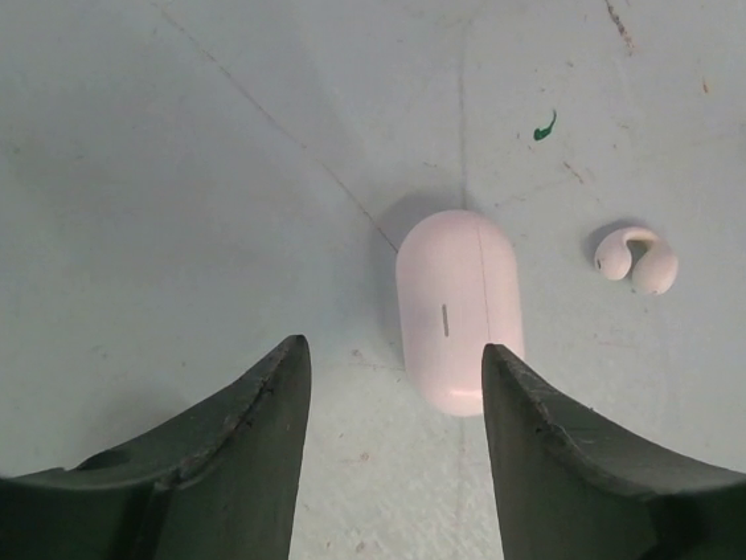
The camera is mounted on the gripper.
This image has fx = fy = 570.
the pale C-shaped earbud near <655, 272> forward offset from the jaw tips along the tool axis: 0.047 m
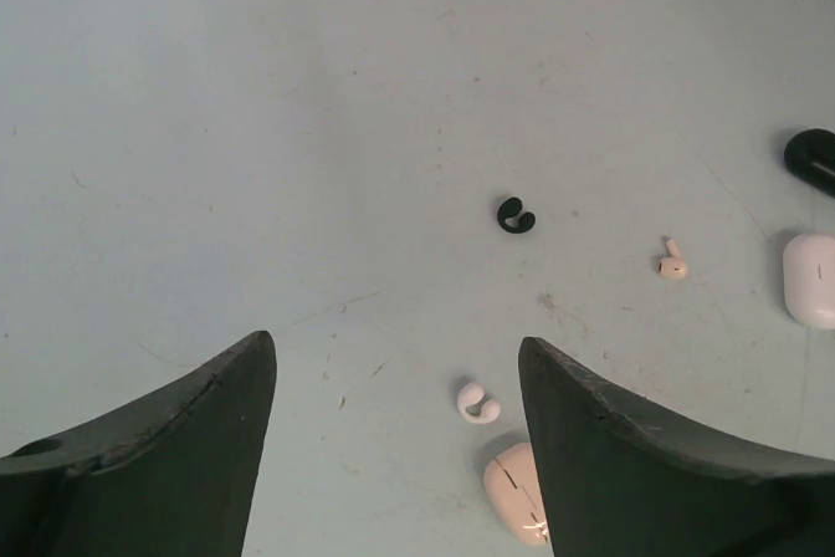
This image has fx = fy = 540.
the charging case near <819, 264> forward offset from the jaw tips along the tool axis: 0.148 m
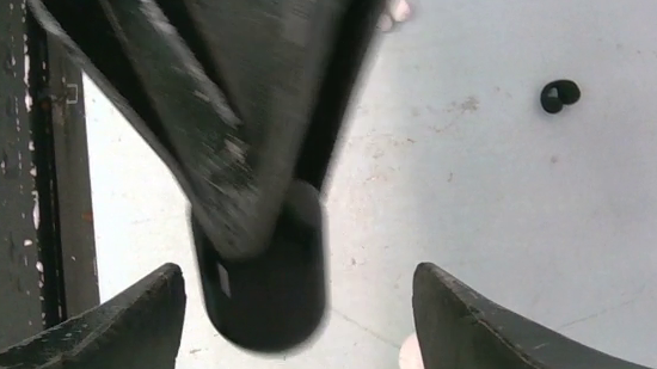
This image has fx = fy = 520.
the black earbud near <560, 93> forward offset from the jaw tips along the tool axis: 0.215 m
